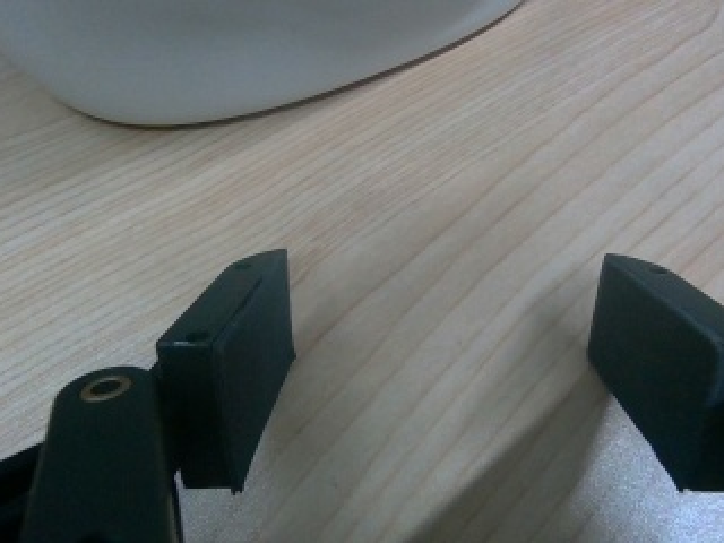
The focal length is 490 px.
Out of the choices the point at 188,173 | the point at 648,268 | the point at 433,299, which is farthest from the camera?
the point at 188,173

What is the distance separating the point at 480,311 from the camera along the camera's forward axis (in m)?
0.11

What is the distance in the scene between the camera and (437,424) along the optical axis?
102mm

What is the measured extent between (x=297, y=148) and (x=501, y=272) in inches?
2.60

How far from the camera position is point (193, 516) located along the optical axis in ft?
0.31

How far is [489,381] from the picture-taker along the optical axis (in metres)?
0.10

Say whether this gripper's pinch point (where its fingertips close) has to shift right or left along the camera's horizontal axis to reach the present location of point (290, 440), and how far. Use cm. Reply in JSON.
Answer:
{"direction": "left", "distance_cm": 3.3}

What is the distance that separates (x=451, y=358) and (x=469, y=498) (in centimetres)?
2.9

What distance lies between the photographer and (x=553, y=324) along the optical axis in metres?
0.11

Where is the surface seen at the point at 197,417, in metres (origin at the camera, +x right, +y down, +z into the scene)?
(-0.021, 0.019, 0.066)

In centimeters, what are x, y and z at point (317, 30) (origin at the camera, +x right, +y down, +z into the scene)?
(-1.2, -6.7, 13.7)

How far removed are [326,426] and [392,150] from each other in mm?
75

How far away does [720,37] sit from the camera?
14.8cm

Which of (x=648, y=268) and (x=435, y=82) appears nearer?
(x=648, y=268)

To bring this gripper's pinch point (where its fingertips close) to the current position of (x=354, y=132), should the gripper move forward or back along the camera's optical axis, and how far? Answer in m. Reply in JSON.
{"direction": "forward", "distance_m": 0.028}

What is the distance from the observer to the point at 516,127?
0.448 feet

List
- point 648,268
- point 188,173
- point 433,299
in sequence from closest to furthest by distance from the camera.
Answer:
point 648,268 → point 433,299 → point 188,173

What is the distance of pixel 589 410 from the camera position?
0.10 meters

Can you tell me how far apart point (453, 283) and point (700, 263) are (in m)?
0.06

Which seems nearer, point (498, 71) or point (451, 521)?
point (451, 521)

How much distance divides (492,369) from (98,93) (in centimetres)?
12.6

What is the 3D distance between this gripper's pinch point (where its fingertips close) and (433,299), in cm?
0.3

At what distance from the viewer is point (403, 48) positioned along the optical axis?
0.480 feet

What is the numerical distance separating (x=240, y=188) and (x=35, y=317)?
2.25 inches

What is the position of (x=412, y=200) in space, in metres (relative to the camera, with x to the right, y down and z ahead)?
(0.014, -0.019, 0.128)

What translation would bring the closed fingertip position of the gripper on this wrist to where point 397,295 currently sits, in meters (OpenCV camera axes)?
(-0.010, -0.002, 0.003)

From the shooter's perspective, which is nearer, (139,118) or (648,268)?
(648,268)
